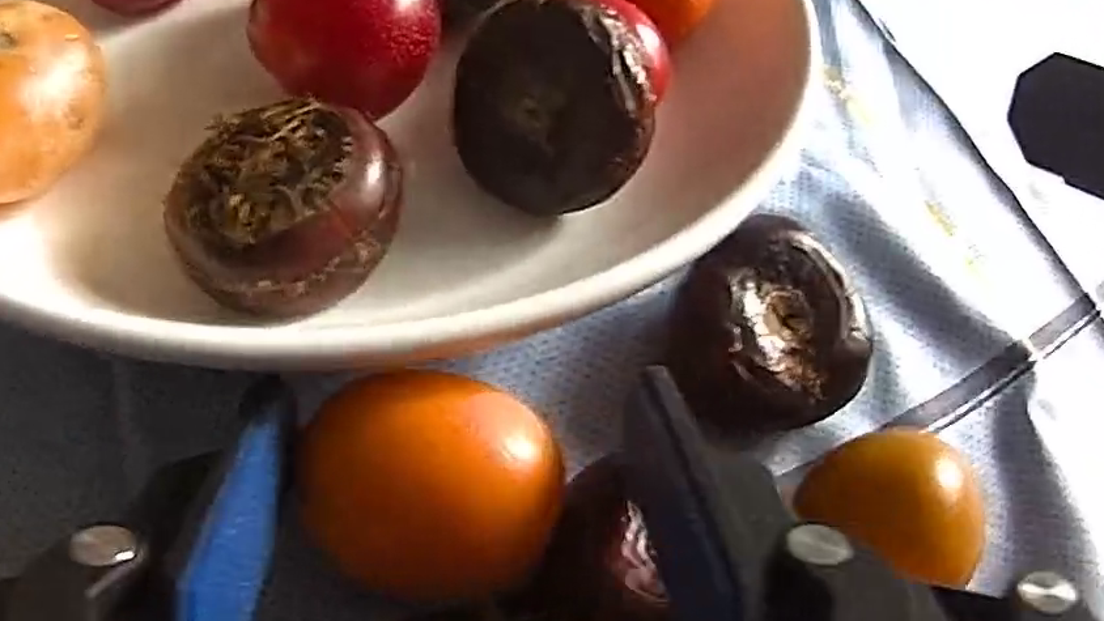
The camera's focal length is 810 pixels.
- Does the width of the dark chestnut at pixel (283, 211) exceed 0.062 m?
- No.
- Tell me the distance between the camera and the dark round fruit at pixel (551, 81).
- The camera is 0.146 m from the dark round fruit at pixel (551, 81).
